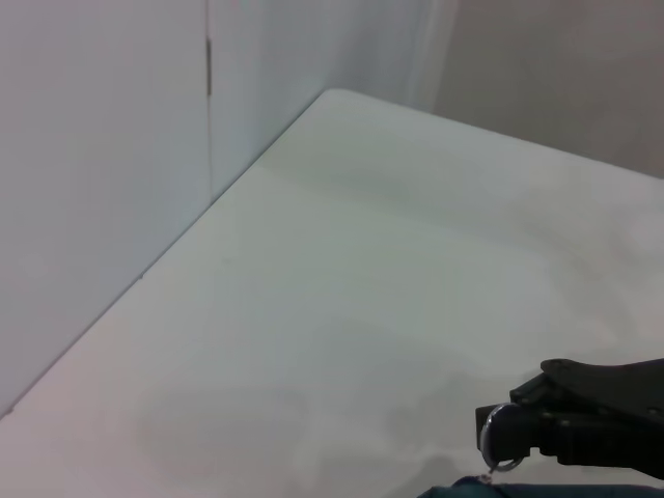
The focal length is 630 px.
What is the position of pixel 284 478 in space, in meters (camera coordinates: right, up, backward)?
(-0.024, -0.131, -0.367)

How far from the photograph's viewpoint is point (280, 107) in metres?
0.604

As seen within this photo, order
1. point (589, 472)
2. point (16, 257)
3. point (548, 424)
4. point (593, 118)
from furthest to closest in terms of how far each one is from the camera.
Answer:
point (593, 118)
point (589, 472)
point (16, 257)
point (548, 424)

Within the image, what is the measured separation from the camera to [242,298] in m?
0.466

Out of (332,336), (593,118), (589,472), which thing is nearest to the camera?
(589,472)

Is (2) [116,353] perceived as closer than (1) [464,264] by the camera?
Yes

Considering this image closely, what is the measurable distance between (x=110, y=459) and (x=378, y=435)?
0.158 m

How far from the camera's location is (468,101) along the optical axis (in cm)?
123.7

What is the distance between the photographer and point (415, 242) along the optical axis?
21.18 inches

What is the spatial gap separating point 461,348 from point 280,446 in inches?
6.01

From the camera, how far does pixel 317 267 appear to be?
19.70 inches

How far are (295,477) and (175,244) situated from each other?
0.212 metres

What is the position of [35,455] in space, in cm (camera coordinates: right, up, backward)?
(-16.2, -11.5, -35.8)

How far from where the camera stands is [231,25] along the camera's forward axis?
45.5cm

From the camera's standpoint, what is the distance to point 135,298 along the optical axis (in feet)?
1.478

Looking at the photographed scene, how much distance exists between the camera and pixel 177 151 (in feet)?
1.477

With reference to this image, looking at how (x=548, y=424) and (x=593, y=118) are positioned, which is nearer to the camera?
(x=548, y=424)

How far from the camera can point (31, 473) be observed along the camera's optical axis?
350 mm

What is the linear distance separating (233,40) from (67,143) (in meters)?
0.175

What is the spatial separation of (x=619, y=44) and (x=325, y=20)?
27.69 inches

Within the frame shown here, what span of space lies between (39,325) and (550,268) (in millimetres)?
391

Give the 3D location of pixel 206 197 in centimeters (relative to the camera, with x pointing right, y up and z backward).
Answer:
(-9.8, 4.5, -52.4)

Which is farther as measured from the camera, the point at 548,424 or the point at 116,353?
the point at 116,353
